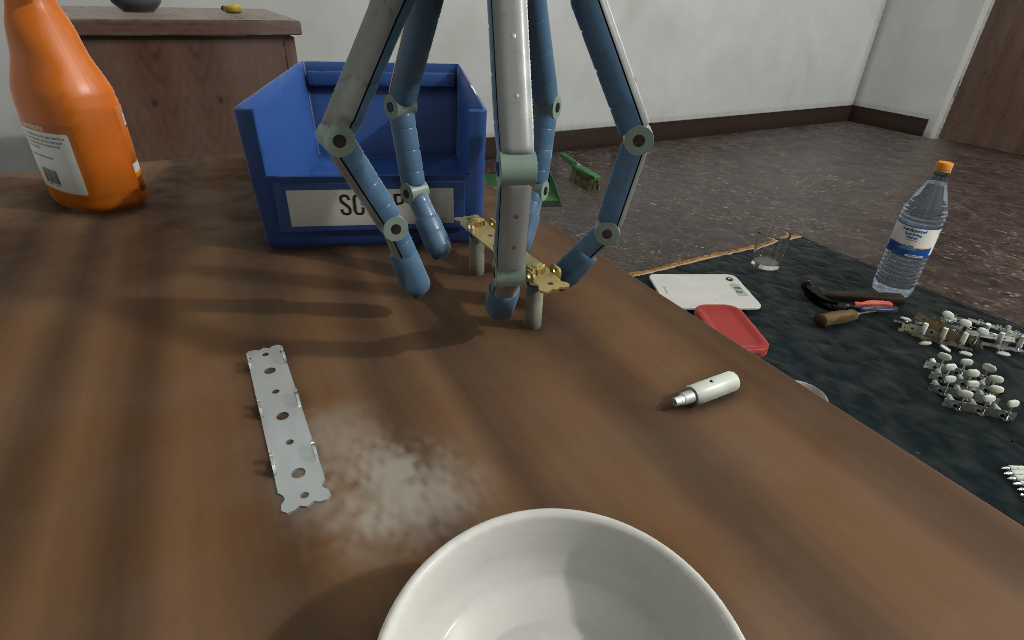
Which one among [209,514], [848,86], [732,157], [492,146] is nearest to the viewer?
[209,514]

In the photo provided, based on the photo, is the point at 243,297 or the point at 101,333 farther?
the point at 243,297

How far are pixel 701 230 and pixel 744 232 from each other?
13.1 centimetres

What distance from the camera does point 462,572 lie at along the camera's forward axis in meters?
0.15

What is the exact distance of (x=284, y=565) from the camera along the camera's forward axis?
0.17 metres

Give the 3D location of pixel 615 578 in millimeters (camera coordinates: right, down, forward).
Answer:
(29, 72, 154)

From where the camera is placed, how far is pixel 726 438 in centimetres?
22.8

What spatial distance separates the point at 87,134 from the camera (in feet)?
1.27

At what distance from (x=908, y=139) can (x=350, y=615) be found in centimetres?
364.7

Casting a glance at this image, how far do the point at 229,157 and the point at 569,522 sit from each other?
547 mm

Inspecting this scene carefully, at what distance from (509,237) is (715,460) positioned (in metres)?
0.12

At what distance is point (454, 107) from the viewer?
0.56 m

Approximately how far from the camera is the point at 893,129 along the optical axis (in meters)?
3.11

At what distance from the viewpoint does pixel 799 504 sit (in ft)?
0.66

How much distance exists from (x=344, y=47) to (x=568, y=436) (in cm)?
200.2

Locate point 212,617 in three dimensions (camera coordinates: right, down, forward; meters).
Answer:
(-0.085, 0.084, 0.158)

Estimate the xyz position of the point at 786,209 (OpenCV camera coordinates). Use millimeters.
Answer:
(936, -377, 1900)

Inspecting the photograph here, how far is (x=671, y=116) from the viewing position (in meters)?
2.68

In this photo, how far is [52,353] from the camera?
263 mm

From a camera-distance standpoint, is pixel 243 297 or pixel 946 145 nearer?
pixel 243 297

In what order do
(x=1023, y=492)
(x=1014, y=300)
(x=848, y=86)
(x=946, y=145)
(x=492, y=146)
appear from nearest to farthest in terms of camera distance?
(x=1023, y=492) < (x=1014, y=300) < (x=492, y=146) < (x=946, y=145) < (x=848, y=86)

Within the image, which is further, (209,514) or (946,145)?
(946,145)

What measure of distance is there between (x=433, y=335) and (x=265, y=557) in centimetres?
13.6
